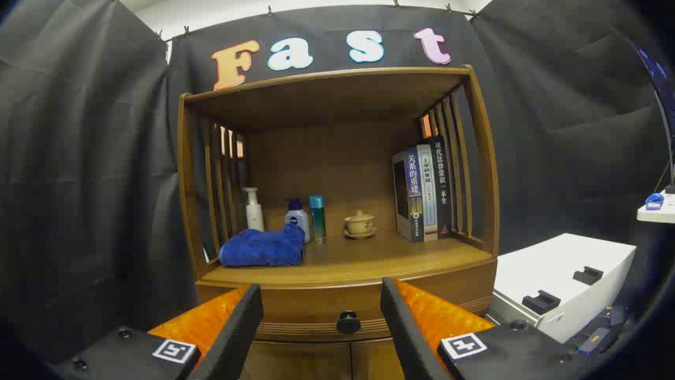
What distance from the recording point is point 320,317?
0.400 metres

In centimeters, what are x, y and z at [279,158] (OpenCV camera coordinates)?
(-18.0, -11.0, 78.1)

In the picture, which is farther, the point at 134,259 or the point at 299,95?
the point at 134,259

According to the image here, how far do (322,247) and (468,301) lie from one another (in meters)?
0.382

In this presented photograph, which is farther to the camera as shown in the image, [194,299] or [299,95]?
[194,299]

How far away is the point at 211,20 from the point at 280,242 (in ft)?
5.325

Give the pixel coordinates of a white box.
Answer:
(562, 282)

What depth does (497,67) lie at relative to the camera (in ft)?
3.773

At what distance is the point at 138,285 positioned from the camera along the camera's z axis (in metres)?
0.762

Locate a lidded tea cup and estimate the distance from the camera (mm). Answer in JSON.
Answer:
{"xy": [360, 224], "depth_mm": 688}

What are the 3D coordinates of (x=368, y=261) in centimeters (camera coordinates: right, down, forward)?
(6.4, 16.3, 49.7)

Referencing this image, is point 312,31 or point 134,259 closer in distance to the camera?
point 134,259

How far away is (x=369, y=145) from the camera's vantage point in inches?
30.35

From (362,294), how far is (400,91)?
18.18 inches

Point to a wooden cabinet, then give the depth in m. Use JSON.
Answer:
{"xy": [335, 258], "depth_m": 0.536}

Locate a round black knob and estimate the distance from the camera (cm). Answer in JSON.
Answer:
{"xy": [349, 322], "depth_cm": 35.1}

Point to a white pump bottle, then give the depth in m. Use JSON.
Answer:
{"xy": [253, 209], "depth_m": 0.690}

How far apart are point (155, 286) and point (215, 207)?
78.5 centimetres

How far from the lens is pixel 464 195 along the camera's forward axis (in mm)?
536

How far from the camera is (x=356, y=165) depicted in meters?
0.774

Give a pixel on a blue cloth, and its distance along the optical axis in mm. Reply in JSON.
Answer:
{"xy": [263, 247], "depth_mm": 489}

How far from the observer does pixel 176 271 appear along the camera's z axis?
40.37 inches

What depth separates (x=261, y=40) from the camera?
113.9cm
